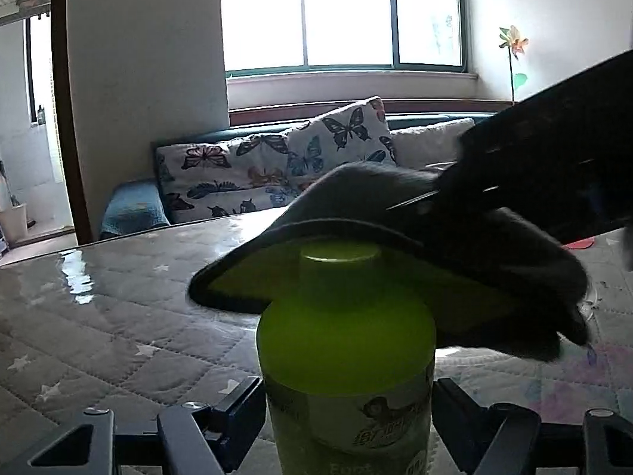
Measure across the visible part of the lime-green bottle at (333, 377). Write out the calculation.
Physical span ~ 5.0 cm
Opposite edges: (263, 377), (432, 377)
Apparent span = 432 - 263 = 169 px
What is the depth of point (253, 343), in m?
0.320
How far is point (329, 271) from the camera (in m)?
0.114
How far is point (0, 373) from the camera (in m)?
0.273
